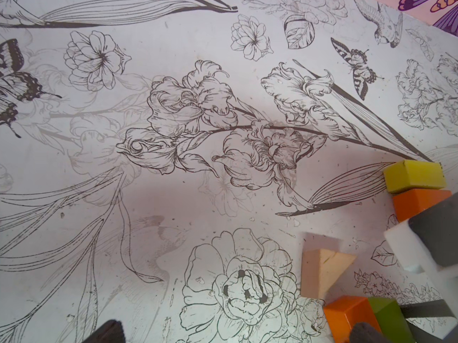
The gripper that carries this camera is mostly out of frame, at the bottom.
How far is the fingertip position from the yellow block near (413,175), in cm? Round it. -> 28 cm
